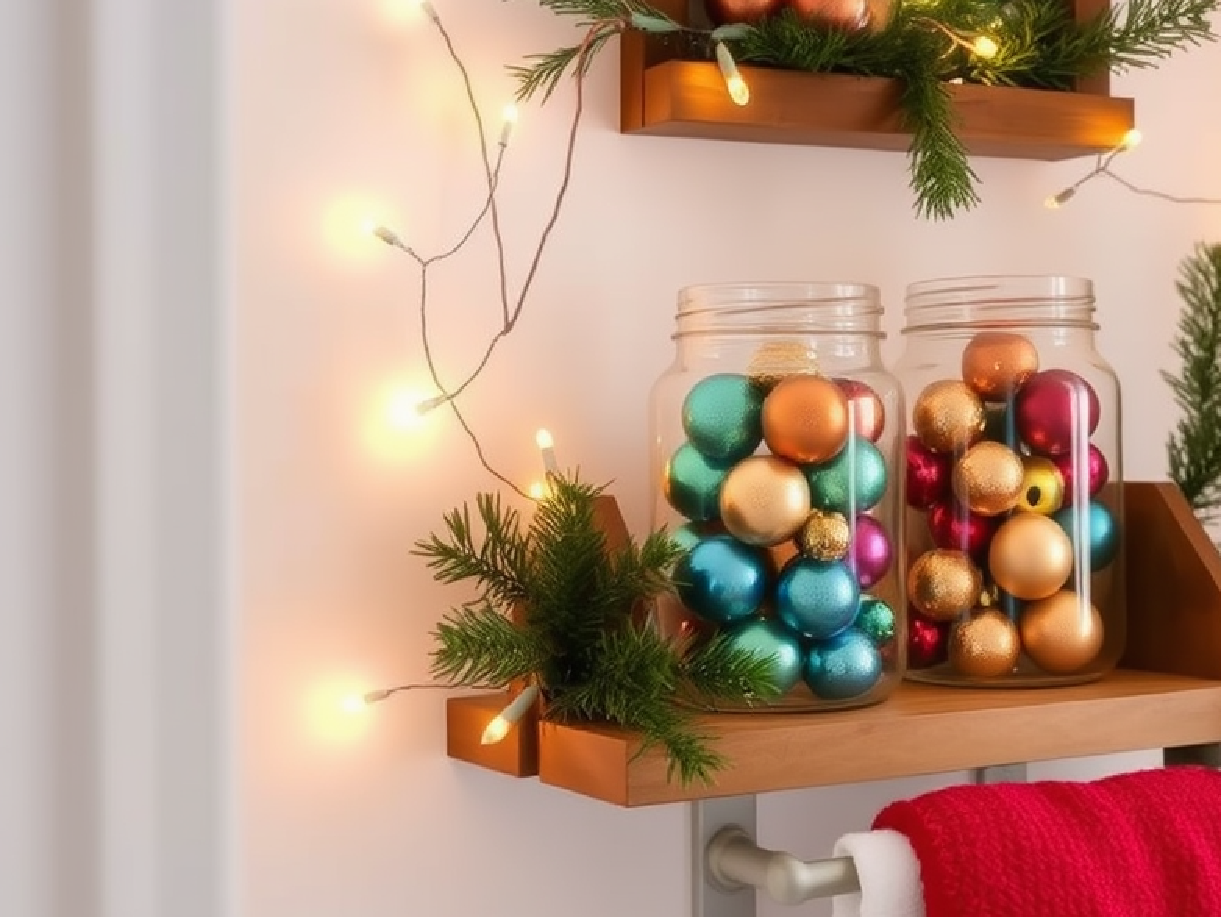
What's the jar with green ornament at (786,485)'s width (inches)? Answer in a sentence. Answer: The jar with green ornament at (786,485) is approximately 3.8in in width.
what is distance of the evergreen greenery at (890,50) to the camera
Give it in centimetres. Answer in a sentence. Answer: From where the picture was taken, the evergreen greenery at (890,50) is about 131.4cm away.
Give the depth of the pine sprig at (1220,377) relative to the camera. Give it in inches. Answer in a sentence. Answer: Relative to the camera, the pine sprig at (1220,377) sits at a depth of 55.5in.
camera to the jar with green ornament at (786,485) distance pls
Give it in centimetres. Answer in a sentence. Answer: Seen from the camera, the jar with green ornament at (786,485) lies at a depth of 122.1cm.
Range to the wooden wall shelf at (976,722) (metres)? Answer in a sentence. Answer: Relative to the camera, the wooden wall shelf at (976,722) sits at a depth of 1.239m.
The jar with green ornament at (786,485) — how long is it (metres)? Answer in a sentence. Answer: Judging from the image, the jar with green ornament at (786,485) is about 0.168m long.
